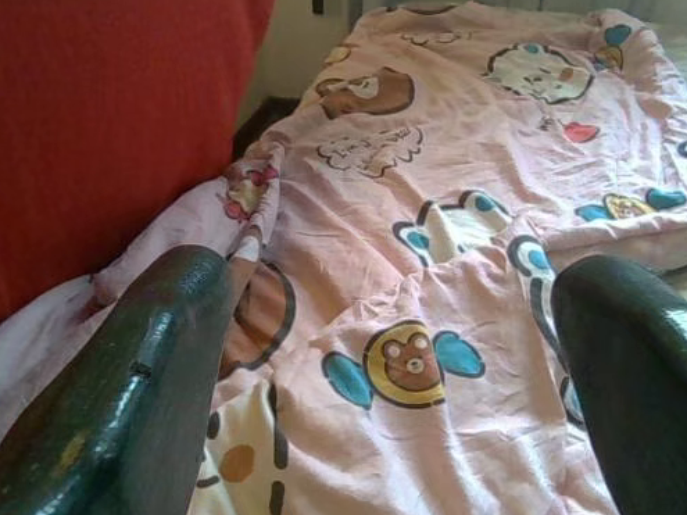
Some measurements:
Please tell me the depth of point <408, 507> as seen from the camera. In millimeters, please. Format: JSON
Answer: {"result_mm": 362}
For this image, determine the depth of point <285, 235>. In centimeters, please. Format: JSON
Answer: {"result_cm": 62.8}
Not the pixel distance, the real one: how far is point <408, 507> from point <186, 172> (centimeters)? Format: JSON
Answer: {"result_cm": 44.0}
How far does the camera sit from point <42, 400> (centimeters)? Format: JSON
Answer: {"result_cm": 6.4}
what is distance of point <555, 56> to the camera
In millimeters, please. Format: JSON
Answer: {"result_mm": 1024}
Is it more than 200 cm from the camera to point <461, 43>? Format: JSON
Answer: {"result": false}
